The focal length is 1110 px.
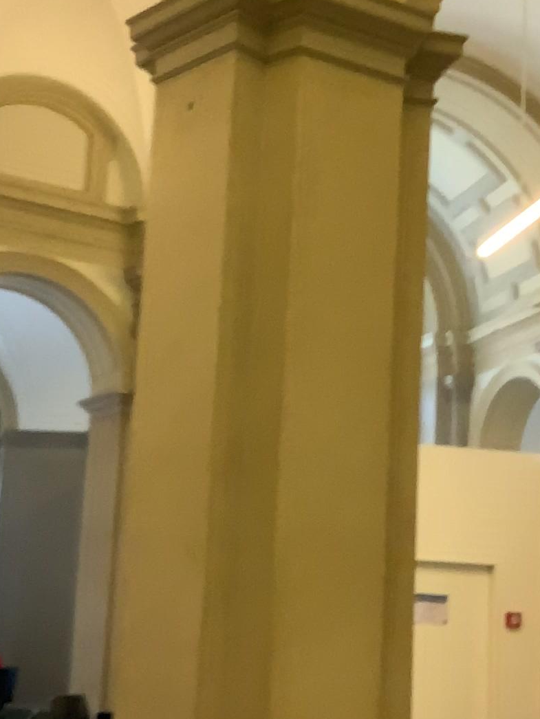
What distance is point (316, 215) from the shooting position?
478 cm

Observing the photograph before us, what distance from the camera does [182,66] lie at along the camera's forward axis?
488cm

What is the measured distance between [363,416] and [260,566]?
2.71ft

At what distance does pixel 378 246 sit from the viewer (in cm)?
494

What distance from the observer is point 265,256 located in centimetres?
468

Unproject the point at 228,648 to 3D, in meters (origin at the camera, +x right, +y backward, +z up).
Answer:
(-0.16, -4.42, -1.17)

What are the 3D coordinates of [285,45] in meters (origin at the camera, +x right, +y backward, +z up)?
(0.07, -4.85, 1.35)

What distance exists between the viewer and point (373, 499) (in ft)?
15.8

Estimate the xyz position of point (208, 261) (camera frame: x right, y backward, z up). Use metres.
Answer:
(-0.26, -4.65, 0.41)

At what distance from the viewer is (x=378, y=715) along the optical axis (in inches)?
188

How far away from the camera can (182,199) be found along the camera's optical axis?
15.8ft

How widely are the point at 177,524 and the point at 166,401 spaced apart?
0.53 metres

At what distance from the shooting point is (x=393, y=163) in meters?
5.06

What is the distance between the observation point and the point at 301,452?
15.0ft
